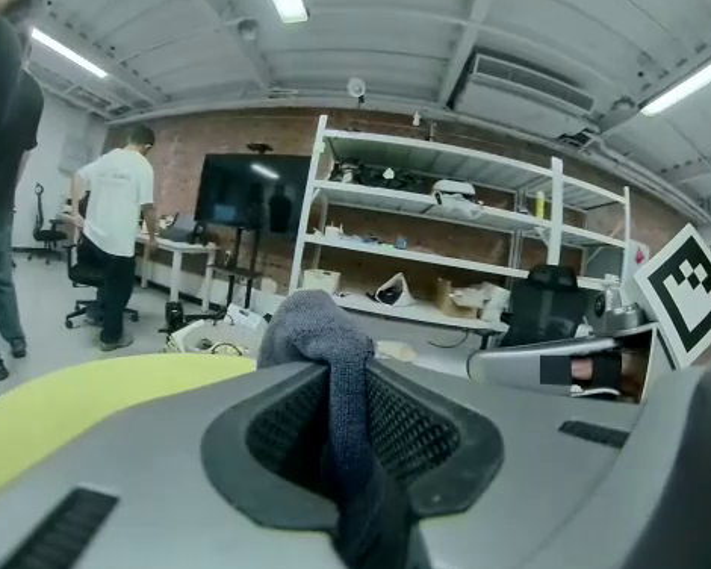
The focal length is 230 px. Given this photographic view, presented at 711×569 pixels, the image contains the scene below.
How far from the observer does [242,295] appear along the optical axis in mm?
2466

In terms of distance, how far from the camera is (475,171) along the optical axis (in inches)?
74.43

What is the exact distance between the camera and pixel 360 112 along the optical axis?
2.23 metres

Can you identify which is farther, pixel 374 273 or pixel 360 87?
pixel 374 273

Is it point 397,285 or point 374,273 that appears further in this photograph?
point 374,273

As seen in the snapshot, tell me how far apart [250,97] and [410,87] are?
6.714 ft

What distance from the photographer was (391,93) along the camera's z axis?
226.6 centimetres

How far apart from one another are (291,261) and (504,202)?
2.48m

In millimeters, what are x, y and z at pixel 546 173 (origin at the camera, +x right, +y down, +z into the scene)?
(1666, -895, 1508)

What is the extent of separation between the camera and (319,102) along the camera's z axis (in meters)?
2.14

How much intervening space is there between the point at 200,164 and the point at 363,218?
233.3 centimetres

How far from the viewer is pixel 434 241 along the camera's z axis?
233.3 cm

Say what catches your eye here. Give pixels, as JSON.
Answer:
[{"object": "dark blue cloth", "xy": [312, 333]}]

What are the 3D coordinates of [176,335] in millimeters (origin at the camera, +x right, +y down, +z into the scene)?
(-1259, 398, 1387)

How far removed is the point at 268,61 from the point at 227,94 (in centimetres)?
93.0

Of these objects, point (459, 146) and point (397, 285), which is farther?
point (459, 146)

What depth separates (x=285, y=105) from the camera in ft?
7.24

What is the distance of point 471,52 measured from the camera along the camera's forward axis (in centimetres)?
136.1
